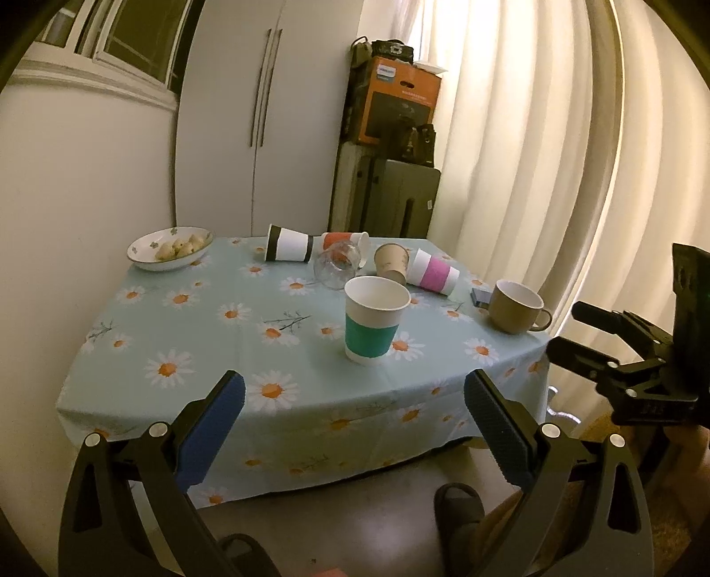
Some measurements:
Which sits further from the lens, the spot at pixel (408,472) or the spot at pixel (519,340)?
spot at pixel (408,472)
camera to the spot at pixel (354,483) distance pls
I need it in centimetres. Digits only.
54.6
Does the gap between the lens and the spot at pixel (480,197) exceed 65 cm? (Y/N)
Y
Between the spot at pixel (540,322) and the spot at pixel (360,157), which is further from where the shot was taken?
spot at pixel (360,157)
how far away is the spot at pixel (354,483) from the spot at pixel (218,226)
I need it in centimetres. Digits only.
157.6
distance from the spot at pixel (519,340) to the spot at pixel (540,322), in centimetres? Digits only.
6.1
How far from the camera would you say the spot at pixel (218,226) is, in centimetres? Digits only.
152.6
